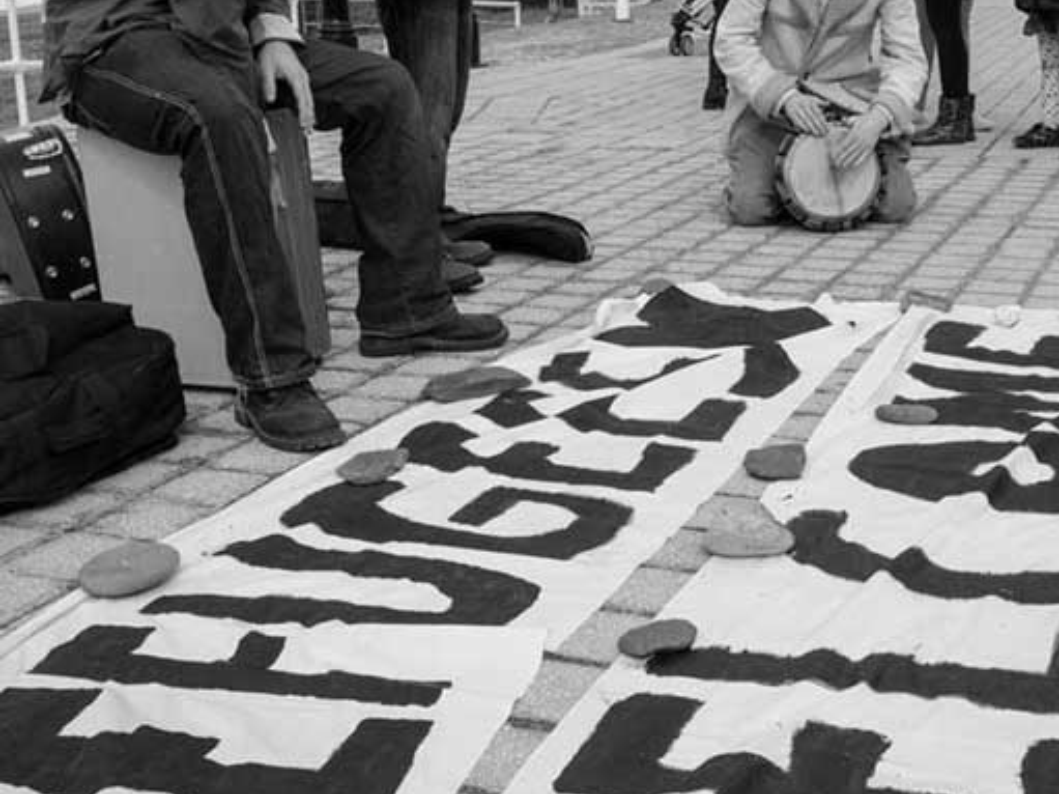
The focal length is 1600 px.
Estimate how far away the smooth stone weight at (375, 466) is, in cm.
383.6
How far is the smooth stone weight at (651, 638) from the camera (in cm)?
293.2
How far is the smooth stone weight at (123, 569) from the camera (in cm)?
320.5
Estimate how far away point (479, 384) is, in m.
4.45
